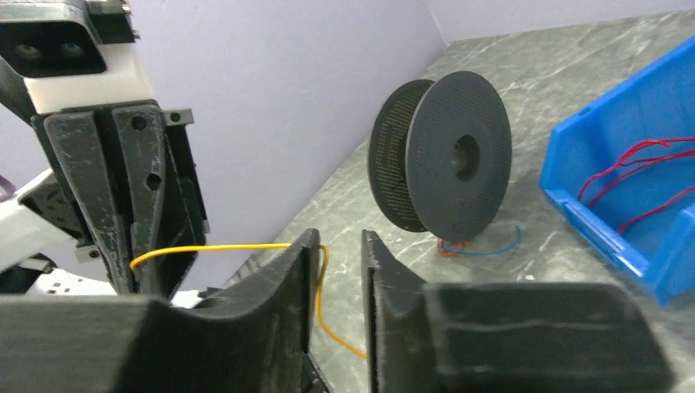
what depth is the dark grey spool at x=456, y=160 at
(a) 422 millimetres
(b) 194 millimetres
a
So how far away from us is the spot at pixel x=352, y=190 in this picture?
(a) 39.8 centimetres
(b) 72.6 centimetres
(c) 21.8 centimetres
b
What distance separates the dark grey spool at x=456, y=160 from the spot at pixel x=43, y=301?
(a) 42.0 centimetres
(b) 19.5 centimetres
a
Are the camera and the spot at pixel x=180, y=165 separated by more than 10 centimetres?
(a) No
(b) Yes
b
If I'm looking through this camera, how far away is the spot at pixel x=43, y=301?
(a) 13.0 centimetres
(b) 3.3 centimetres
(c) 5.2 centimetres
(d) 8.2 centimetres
b
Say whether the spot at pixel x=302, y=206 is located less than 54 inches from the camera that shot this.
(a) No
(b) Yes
b
